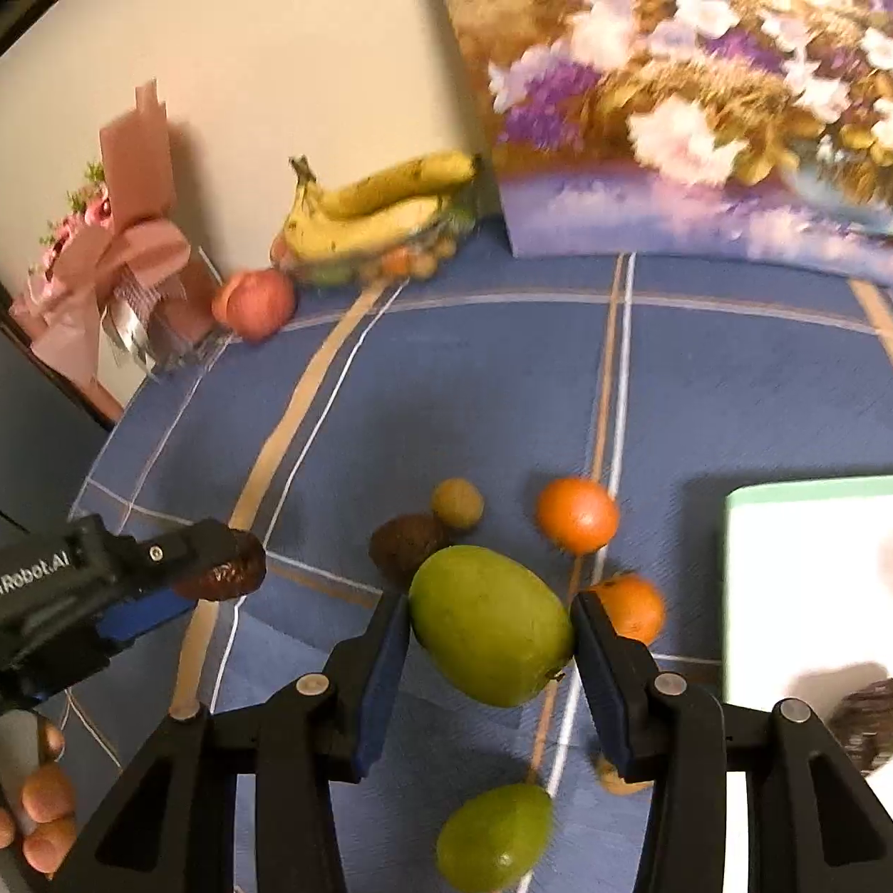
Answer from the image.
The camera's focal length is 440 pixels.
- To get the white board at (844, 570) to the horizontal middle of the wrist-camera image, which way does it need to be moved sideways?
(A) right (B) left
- (B) left
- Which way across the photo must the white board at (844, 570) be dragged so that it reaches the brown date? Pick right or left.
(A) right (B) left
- (B) left
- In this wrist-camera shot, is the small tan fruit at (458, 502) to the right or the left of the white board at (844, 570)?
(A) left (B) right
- (A) left
